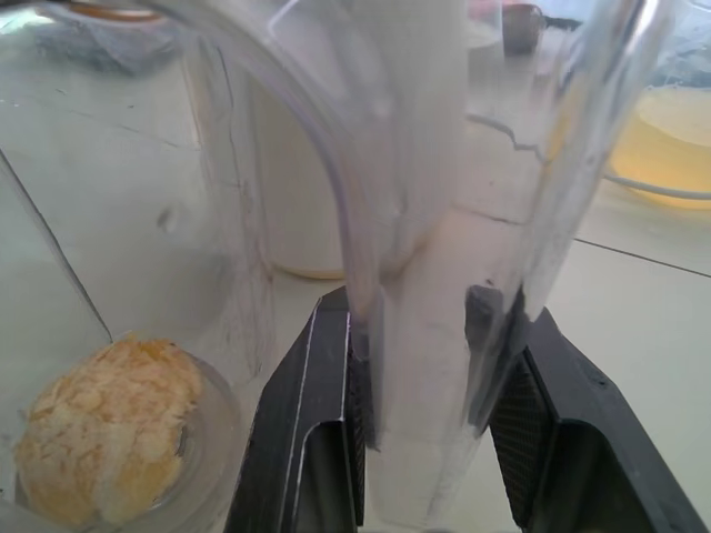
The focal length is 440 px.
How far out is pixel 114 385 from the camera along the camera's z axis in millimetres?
131

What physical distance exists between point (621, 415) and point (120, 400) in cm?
12.6

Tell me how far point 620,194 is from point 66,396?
0.316m

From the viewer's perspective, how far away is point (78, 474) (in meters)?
0.114

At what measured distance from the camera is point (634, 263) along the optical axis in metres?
0.238

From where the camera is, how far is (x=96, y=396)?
12.6 centimetres

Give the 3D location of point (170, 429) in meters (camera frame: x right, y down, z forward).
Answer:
(-0.054, 0.049, 0.130)

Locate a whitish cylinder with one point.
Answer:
[294, 211]

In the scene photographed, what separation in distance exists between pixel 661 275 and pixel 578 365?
212 mm

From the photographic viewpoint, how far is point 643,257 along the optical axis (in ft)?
0.796

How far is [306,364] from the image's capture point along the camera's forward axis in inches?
2.57

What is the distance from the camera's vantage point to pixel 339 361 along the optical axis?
0.066 m

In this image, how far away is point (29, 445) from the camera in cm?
11.6

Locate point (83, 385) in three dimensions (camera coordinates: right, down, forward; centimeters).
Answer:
(-7.9, 3.6, 12.9)

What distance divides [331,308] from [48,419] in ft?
0.323
